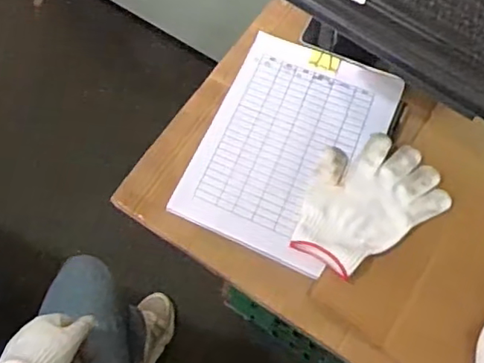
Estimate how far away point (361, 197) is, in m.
0.67
